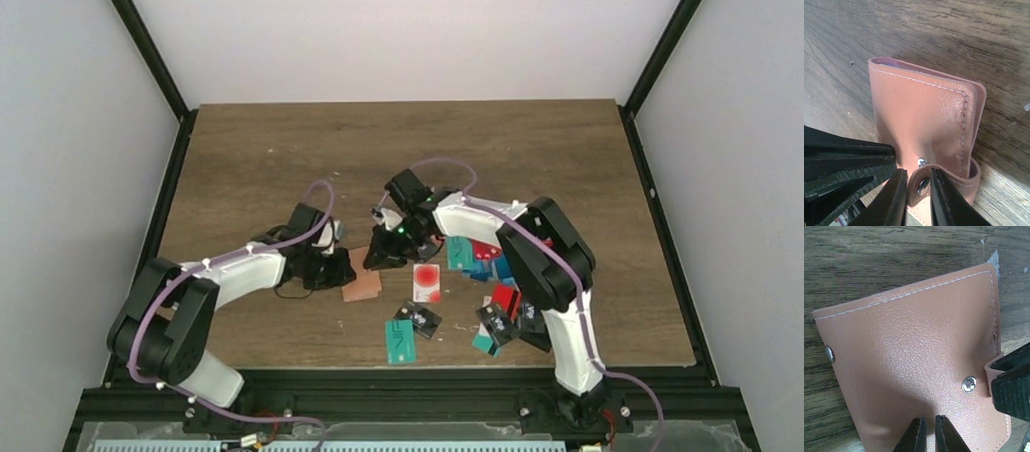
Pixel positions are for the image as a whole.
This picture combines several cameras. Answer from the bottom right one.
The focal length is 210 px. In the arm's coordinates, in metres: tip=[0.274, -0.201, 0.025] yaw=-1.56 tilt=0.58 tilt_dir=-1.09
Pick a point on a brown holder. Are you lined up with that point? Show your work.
Brown holder: pixel (917, 347)
Where the gripper would land: (929, 427)
Error right in the picture: about -0.006 m
Error up in the picture: about 0.039 m
Picture right, in the arm's axes = (cos(yaw), sin(yaw)) = (cos(-1.56), sin(-1.56)) = (0.011, -1.000)
Picture up, in the arm's axes = (-sin(yaw), cos(yaw)) = (1.000, 0.011)
Move = error right * picture right + error up * picture up = -0.006 * (0.011, -1.000) + 0.039 * (1.000, 0.011) = (0.039, 0.006) m
Goal = tip + move = (0.274, -0.201) + (0.039, 0.006) = (0.313, -0.195) m
Length of the move = sqrt(0.039^2 + 0.006^2) = 0.039 m
Lined up (within 0.02 m)? 0.039 >= 0.02, so no
